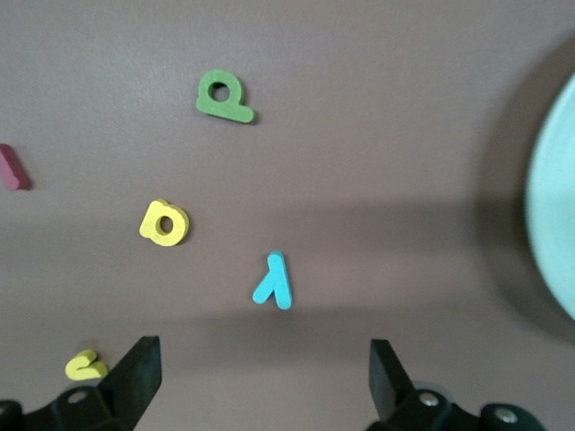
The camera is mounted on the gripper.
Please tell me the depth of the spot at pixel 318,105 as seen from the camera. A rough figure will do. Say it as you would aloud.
one hundred ninety-nine millimetres
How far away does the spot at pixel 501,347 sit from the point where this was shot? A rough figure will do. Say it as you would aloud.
two hundred nineteen millimetres
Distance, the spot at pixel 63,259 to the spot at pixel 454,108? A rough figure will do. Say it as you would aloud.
two hundred fifty-two millimetres
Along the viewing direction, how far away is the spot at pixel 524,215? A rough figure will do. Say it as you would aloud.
two hundred two millimetres
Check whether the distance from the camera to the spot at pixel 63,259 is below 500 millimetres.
yep
